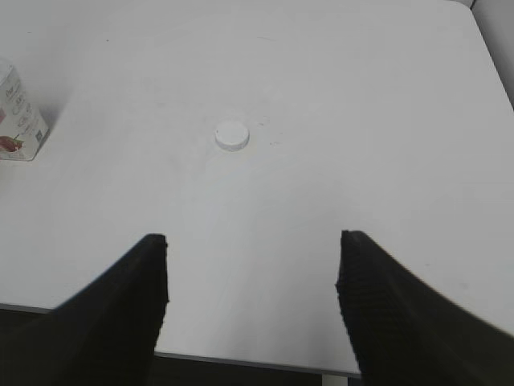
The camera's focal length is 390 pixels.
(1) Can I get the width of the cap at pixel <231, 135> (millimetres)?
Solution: Roughly 41 mm
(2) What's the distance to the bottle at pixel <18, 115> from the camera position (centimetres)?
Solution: Roughly 39.4 cm
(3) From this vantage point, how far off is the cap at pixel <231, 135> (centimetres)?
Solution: Roughly 46.2 cm
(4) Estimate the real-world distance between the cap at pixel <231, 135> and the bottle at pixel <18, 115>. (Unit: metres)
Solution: Roughly 0.218 m
